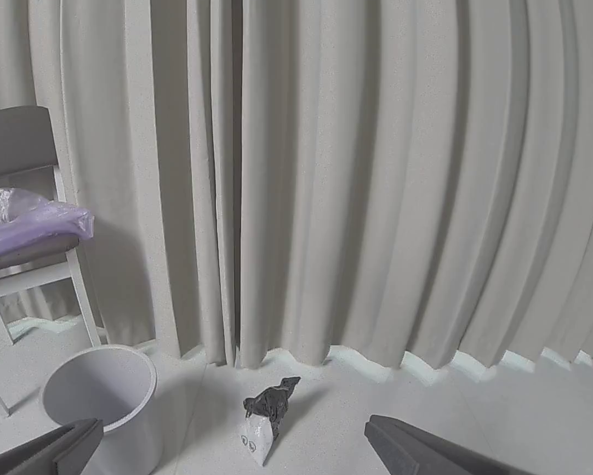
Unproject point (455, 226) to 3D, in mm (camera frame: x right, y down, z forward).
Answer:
(376, -33, 653)

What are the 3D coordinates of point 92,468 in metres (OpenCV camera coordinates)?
(-0.421, 0.494, 0.378)

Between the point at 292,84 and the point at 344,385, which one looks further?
the point at 344,385

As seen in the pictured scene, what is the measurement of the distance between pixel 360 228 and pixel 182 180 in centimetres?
45.9

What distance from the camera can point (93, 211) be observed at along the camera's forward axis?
60.9 cm

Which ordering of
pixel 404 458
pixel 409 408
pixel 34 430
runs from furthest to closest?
1. pixel 409 408
2. pixel 34 430
3. pixel 404 458

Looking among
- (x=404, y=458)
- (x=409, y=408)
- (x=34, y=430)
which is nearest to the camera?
(x=404, y=458)

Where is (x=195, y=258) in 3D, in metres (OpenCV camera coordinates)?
(-0.270, 0.052, 0.728)

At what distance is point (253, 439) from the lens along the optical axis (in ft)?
1.697

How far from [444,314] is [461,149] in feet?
1.339

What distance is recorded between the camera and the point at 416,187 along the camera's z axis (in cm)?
64.5

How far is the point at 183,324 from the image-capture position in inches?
29.35

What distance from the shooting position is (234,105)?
58.4 centimetres

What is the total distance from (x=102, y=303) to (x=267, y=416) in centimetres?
56.2

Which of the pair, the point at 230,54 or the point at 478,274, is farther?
the point at 478,274

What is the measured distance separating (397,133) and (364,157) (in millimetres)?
95

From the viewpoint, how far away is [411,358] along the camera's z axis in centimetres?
89.0

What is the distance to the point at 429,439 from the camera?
2.68 inches

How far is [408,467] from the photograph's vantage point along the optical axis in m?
0.066

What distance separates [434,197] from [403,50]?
1.068 ft

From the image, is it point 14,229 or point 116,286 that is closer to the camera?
point 14,229

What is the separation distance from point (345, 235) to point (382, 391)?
467mm

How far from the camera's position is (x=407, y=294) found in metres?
0.710
